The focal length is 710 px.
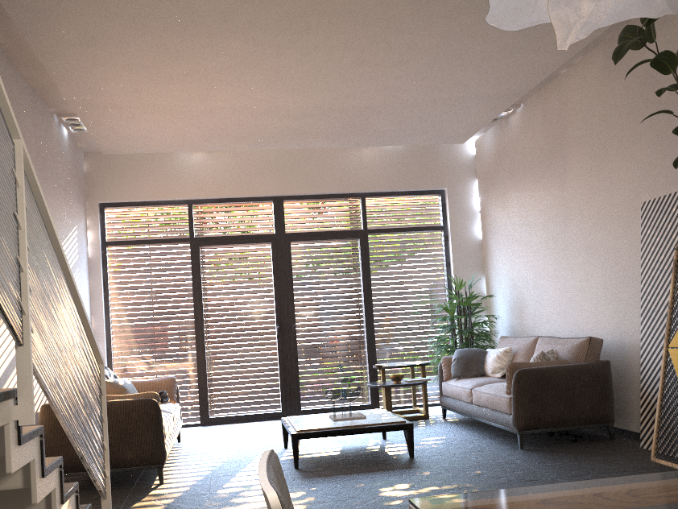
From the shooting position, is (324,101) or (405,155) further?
(405,155)

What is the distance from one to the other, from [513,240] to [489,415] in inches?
108

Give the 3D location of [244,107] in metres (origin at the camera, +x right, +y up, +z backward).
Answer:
(-0.96, 1.48, -7.28)

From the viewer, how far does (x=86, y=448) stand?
3.31m

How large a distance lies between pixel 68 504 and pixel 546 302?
5.93m

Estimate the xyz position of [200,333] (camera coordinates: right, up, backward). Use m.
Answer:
(-1.78, -1.02, -9.07)

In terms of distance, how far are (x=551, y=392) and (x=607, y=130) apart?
2.42m

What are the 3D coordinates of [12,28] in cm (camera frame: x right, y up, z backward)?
(-245, 169, -541)

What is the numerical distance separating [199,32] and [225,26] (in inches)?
8.7

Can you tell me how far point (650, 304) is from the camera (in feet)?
19.0

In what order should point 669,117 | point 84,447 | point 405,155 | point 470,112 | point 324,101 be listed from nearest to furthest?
point 84,447, point 669,117, point 324,101, point 470,112, point 405,155

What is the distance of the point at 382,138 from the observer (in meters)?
8.89

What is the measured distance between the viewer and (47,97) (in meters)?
6.95

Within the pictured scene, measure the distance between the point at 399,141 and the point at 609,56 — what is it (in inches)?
122

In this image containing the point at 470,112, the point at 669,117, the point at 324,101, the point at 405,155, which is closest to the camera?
the point at 669,117

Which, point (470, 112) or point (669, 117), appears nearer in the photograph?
point (669, 117)

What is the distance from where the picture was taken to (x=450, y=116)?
26.7 ft

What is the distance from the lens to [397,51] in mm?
6076

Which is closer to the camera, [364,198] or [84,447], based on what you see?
[84,447]

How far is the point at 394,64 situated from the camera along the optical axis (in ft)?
21.0

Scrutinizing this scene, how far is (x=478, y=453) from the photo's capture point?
19.7 feet

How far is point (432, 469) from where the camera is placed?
5.45 m

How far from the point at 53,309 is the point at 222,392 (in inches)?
254
